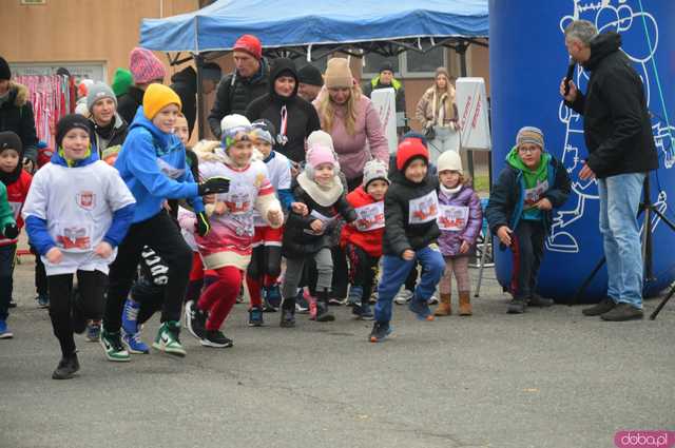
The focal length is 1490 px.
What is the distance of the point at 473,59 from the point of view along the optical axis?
112 feet

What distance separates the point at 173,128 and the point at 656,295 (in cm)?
466

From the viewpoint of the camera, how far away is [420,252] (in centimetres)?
1036

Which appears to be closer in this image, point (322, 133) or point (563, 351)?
point (563, 351)

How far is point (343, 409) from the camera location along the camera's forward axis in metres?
7.63

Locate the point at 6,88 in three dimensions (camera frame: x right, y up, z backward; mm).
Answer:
(-2701, 1111, -12172)

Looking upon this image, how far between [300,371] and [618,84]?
347 centimetres

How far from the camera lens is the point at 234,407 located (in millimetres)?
7750

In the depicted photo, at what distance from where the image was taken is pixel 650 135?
1097cm

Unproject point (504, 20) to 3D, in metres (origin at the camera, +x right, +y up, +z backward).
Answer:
(1.36, 1.65, -12.10)

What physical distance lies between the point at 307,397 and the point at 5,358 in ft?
8.81

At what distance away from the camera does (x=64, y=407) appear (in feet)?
25.9

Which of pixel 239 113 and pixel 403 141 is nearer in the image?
pixel 403 141

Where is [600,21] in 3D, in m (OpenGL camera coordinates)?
(2.05, 1.58, -11.62)

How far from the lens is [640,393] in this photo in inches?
311

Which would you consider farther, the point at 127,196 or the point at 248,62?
the point at 248,62

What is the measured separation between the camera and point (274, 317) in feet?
38.6

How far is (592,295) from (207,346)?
11.2 ft

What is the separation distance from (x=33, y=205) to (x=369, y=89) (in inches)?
647

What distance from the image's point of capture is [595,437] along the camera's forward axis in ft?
22.3

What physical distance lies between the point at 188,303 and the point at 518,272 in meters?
2.75
